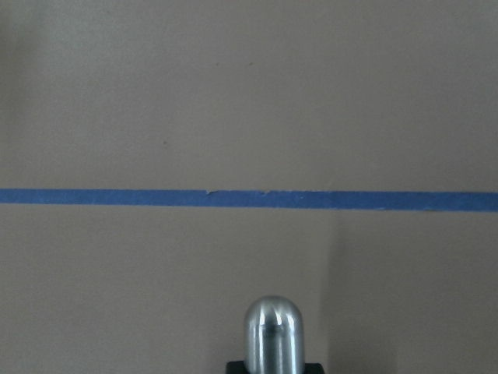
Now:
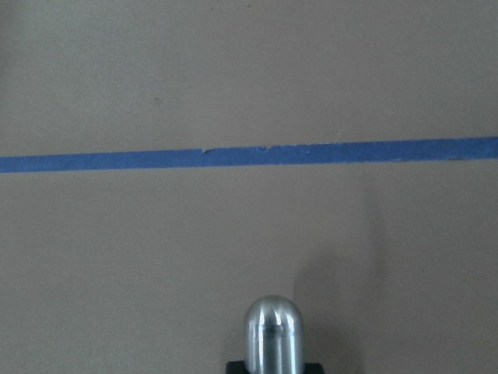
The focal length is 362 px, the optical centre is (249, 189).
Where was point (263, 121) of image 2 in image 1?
[262, 167]
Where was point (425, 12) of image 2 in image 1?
[407, 78]
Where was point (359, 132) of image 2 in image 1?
[347, 181]
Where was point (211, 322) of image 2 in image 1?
[211, 349]
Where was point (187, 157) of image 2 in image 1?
[193, 197]
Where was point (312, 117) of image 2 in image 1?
[306, 166]
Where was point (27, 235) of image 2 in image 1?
[41, 263]
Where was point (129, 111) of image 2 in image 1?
[140, 152]
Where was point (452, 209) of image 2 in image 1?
[427, 255]
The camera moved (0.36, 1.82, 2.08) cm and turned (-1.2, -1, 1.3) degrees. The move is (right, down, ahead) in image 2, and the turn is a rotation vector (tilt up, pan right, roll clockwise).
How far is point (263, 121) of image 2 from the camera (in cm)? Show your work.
Same point in image 1: (262, 167)
Lens distortion: small
With the camera's turn undone = (262, 167) rotated by (1.2, 1, -1.3) degrees = (268, 159)
Disparity in y = 159 - 121 = 38 px
Pixels from centre = 159 - 189 = -30 px
Depth = (focal length · move down - pixels from centre · move ahead) / disparity = (362 · 1.82 - (-30) · 2.08) / 38 = (658.84 - (-62.4)) / 38 = 721.24 / 38 = 19.0 cm
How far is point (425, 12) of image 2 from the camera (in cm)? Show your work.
Same point in image 1: (407, 78)
Lens distortion: small
With the camera's turn undone = (407, 78) rotated by (1.2, 1, -1.3) degrees = (413, 65)
Disparity in y = 65 - 12 = 53 px
Pixels from centre = 65 - 189 = -124 px
Depth = (focal length · move down - pixels from centre · move ahead) / disparity = (362 · 1.82 - (-124) · 2.08) / 53 = (658.84 - (-257.92)) / 53 = 916.76 / 53 = 17.3 cm
